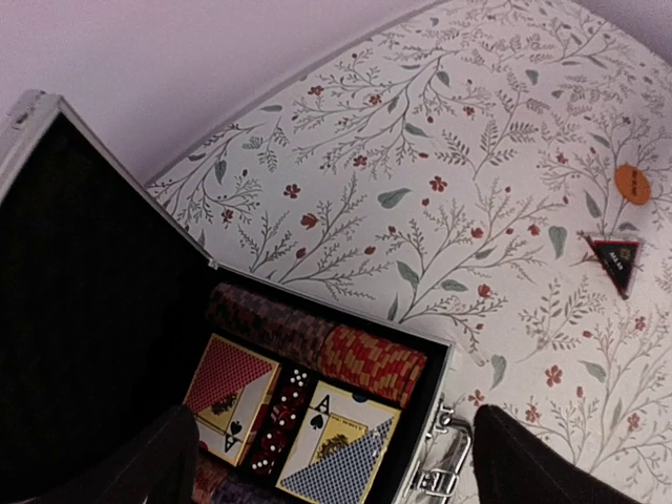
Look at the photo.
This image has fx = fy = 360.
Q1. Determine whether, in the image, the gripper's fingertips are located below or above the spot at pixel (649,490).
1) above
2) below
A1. 1) above

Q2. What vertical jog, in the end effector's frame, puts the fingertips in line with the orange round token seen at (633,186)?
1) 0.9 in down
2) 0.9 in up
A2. 2) 0.9 in up

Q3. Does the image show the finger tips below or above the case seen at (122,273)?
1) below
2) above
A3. 1) below

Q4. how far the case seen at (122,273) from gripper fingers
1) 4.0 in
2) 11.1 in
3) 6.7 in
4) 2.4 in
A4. 3) 6.7 in

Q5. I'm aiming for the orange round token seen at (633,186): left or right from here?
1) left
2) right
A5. 2) right

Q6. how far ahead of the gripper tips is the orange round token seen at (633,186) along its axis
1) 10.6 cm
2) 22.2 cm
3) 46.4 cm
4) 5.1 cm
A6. 2) 22.2 cm

